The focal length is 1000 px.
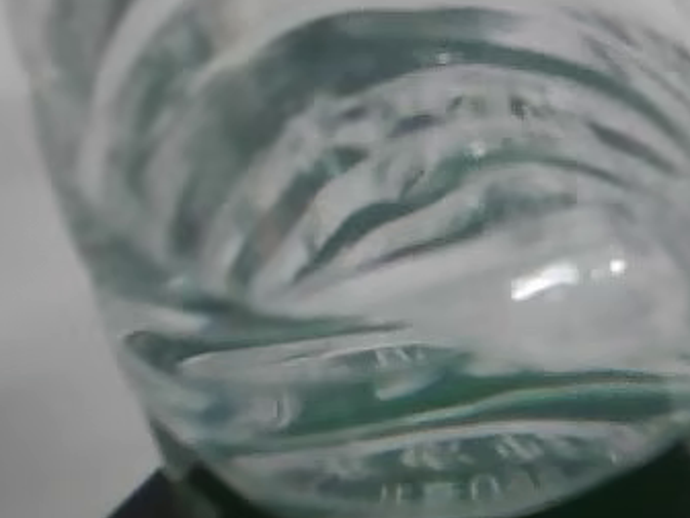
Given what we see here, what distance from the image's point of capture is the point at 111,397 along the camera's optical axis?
26.7 cm

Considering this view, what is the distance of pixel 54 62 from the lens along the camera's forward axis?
0.35 m

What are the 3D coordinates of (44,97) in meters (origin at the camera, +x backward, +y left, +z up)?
(-0.342, 0.097, 0.052)

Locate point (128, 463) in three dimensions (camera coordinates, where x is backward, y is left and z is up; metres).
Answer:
(-0.254, 0.053, -0.050)

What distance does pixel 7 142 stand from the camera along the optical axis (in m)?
0.33

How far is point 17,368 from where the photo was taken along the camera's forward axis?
268 millimetres

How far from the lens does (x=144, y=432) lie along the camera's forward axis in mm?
261

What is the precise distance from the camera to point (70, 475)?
0.25m

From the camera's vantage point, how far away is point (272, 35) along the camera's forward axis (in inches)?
12.53

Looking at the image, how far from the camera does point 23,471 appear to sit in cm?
24.7

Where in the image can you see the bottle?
[407,282]
